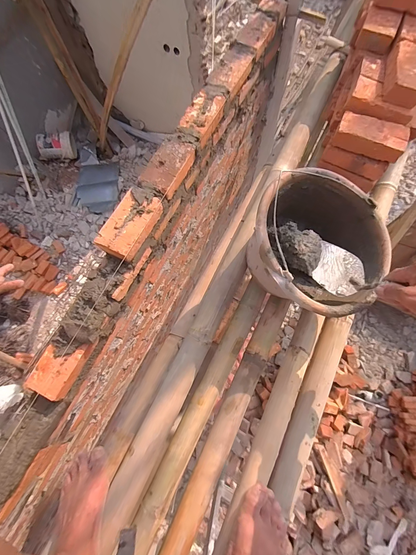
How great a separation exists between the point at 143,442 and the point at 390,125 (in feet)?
2.876

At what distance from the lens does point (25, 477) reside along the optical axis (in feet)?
1.809

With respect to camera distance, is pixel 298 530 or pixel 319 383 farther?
pixel 298 530

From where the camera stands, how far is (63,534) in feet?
1.452

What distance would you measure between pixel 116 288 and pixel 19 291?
210.1 centimetres

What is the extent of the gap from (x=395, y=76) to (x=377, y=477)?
8.134ft

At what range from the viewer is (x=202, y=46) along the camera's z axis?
6.620 feet

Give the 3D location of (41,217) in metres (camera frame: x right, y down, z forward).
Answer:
(-1.526, -0.547, 2.400)

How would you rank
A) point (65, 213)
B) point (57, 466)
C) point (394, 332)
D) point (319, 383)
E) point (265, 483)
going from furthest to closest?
point (65, 213) > point (394, 332) > point (57, 466) > point (319, 383) > point (265, 483)

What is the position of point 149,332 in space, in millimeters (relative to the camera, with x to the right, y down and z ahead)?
(-212, 199, 941)

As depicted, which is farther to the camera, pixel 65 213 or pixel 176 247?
pixel 65 213

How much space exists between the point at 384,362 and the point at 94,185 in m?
3.094

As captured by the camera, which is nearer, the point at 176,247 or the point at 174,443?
the point at 174,443

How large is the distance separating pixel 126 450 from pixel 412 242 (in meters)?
1.737

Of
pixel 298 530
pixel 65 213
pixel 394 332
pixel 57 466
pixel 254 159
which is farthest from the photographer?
pixel 65 213

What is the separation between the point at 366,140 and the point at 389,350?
2227 millimetres

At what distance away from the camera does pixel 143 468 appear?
0.512m

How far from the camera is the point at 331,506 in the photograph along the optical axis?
173.6cm

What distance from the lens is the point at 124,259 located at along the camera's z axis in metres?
0.558

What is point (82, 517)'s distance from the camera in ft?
1.509

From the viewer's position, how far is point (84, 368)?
1.936ft

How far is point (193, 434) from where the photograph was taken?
53.9 centimetres

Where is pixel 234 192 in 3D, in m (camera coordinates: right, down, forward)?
(0.121, -0.394, 1.208)
